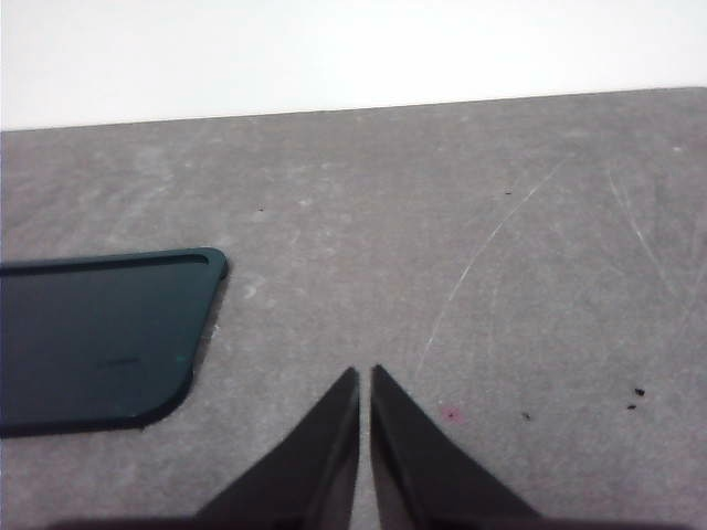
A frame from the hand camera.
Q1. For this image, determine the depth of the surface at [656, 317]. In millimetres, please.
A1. About 307 mm from the camera.

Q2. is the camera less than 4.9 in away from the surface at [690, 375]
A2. no

